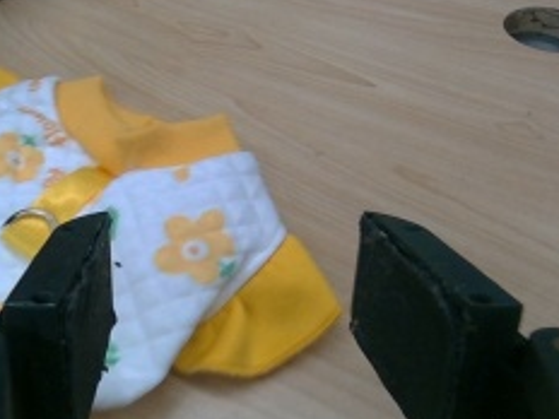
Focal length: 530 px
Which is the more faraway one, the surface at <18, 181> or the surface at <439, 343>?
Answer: The surface at <18, 181>.
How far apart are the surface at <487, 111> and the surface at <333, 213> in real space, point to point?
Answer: Approximately 10.7 centimeters.
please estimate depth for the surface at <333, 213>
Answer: Approximately 23.5 centimeters.
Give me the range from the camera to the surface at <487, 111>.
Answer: Approximately 28.5 centimeters.
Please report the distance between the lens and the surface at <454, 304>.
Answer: Approximately 7.6 centimeters.
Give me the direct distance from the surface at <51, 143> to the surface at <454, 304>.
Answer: Approximately 20.7 centimeters.
